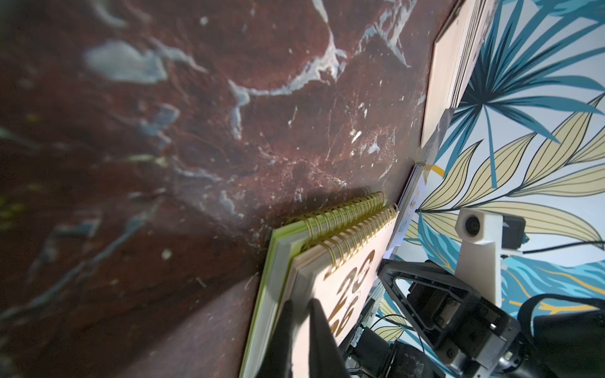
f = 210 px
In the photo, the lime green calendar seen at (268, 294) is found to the left of the gripper.
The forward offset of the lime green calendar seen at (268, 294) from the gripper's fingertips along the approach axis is 7 mm.
